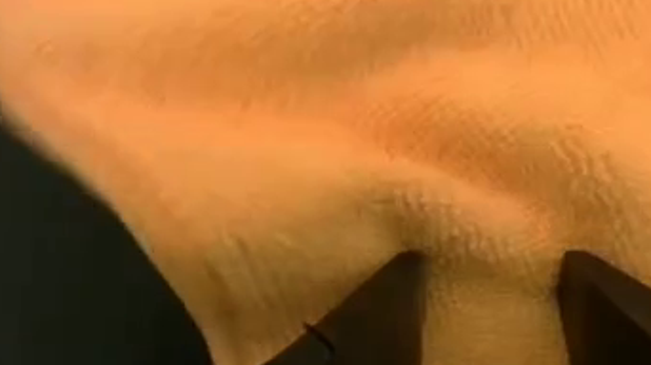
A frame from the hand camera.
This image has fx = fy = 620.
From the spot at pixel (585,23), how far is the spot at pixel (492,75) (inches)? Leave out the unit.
0.8
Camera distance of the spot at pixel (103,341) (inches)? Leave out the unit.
4.4
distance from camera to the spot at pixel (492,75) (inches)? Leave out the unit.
4.2
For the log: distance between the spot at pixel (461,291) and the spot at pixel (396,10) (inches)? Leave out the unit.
2.0
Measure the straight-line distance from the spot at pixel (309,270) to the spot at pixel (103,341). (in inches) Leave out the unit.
1.5
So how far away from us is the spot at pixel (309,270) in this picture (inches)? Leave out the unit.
4.1
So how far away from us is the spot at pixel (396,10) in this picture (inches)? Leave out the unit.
4.3
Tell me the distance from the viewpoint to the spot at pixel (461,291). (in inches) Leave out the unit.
4.0
